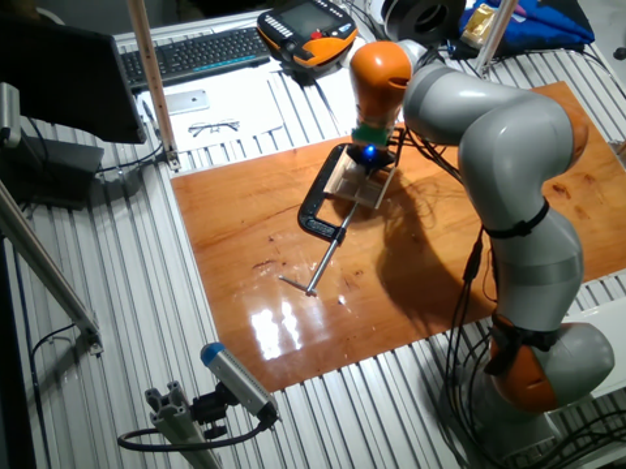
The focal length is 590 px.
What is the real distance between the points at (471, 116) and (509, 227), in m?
0.21
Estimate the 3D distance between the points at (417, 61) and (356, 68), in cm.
12.9
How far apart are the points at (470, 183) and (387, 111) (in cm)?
39.3
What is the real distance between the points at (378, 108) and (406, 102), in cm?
16.3
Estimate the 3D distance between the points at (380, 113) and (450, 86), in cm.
26.0
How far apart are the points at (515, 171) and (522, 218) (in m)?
0.08
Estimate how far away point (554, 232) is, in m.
0.91
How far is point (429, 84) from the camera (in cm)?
103.3
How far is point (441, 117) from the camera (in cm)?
101.3
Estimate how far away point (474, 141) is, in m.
0.88
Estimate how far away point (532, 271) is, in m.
0.93
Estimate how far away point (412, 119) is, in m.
1.07
